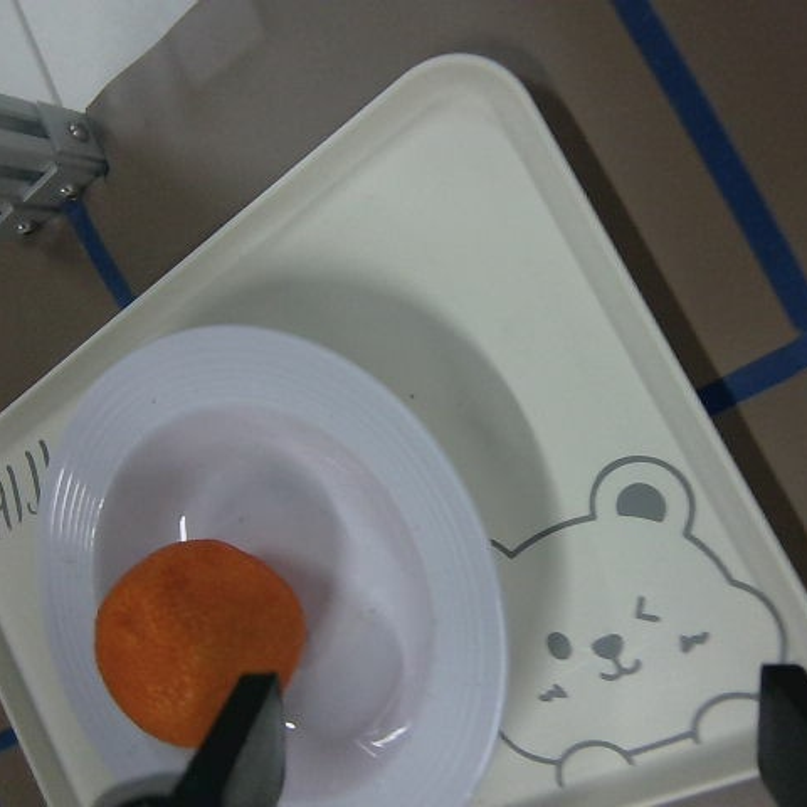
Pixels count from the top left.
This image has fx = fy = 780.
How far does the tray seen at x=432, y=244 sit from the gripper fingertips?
about 6.9 in
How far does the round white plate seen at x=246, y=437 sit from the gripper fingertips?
about 7.6 in
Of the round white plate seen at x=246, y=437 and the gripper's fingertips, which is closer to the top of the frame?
the round white plate seen at x=246, y=437
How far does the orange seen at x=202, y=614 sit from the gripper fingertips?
about 6.7 in
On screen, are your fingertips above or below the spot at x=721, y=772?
above
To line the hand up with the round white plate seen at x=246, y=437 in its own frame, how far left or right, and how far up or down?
left by 3.9 in and up by 1.0 in
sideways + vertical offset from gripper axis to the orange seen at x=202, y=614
left by 4.2 in and down by 1.4 in
